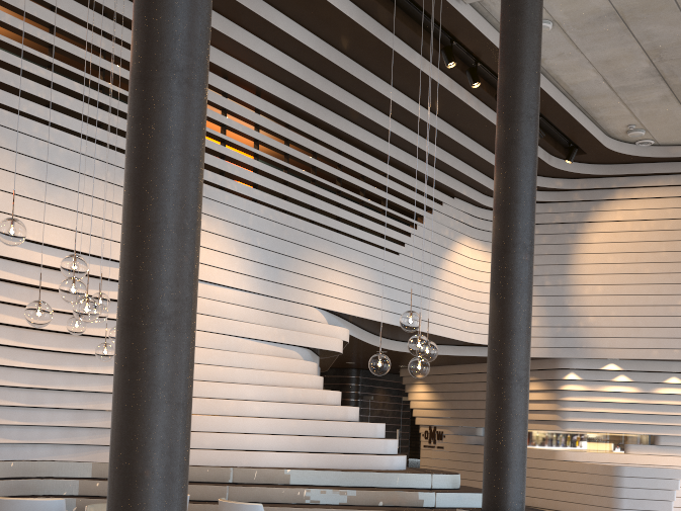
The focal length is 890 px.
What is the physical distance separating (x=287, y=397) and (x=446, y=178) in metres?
5.71

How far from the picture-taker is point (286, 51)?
1053cm

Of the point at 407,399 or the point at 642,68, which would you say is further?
the point at 407,399

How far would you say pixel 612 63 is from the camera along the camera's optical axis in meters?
11.9

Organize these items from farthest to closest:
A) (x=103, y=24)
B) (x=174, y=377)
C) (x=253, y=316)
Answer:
(x=253, y=316) > (x=103, y=24) > (x=174, y=377)

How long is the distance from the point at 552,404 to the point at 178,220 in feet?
42.3

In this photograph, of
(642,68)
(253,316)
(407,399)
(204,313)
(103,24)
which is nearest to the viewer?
(103,24)

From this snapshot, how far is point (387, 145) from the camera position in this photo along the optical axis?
1294 centimetres

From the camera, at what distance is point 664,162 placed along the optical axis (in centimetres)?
1526

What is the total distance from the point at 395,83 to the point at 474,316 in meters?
5.04

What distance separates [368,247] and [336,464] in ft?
12.7

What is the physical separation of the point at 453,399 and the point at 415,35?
31.0ft

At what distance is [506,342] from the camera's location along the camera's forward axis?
25.5 ft

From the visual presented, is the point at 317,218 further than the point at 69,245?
Yes

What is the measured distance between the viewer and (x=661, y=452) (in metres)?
15.7

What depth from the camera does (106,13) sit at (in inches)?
351

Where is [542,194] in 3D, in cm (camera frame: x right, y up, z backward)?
(350, 102, -1585)

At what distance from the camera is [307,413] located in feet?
32.5

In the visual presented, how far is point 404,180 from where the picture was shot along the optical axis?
44.8 feet

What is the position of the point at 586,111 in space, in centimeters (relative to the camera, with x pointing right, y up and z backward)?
(361, 207, -1366)

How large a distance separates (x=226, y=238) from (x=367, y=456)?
2896 millimetres

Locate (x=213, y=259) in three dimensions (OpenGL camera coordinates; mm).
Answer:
(-1390, -48, -9793)
